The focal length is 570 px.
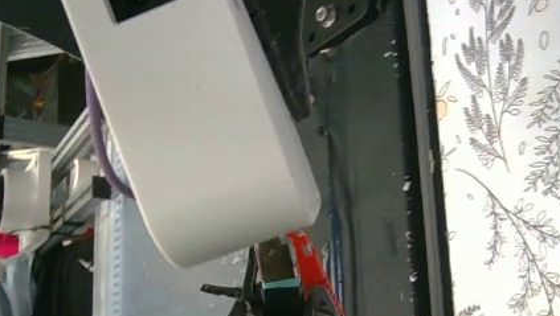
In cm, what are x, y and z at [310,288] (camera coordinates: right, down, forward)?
(0.7, 3.0, 12.7)

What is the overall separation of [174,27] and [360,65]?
0.28 meters

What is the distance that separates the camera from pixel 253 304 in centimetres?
12.2

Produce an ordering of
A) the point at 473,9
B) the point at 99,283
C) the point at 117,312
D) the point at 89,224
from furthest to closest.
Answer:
the point at 89,224
the point at 99,283
the point at 117,312
the point at 473,9

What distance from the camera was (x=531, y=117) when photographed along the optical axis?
0.834 ft

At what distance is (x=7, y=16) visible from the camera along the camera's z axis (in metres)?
0.11

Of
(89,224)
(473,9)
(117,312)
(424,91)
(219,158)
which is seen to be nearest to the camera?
(219,158)

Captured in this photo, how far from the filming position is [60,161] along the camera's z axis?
0.91m

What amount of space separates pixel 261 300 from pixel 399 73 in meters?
0.23

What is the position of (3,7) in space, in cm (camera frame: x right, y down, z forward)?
(-4.8, -2.6, 10.4)

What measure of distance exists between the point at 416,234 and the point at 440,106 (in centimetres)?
6.8

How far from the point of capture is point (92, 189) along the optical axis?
73.0 cm

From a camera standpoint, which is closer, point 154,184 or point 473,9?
point 154,184

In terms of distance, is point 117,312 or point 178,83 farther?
point 117,312

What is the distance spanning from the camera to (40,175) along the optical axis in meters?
0.94

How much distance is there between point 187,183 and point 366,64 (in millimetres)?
283

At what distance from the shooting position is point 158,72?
0.273ft

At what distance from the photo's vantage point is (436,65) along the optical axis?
0.31 meters

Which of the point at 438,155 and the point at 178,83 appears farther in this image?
the point at 438,155

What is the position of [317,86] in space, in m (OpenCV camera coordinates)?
(0.025, -0.046, 0.388)

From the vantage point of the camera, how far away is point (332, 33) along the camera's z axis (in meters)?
0.37

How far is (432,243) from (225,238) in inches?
8.79

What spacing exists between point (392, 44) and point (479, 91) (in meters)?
0.07
